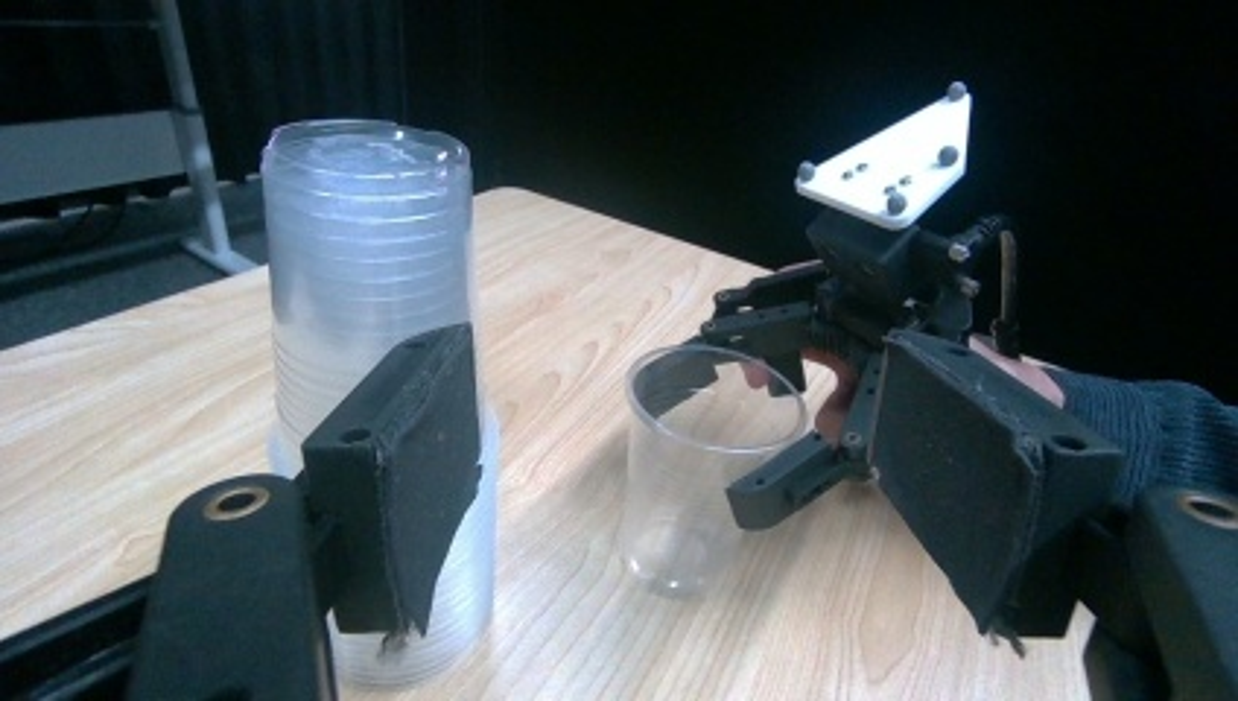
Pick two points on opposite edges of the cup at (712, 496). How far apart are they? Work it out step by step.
True size ≈ 10.2 cm
Edges: (707, 588), (721, 348)
Size in the image = √((721 − 707)² + (588 − 348)²) = 240 px
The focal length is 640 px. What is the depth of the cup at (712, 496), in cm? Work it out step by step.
Distance = focal length × true size / size in the image = 640 × 10.2 / 240 = 27.2 cm
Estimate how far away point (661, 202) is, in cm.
112.3
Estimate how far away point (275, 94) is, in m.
2.082
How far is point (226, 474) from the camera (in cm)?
30.2
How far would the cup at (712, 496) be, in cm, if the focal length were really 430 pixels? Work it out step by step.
Distance = focal length × true size / size in the image = 430 × 10.2 / 240 = 18.3 cm
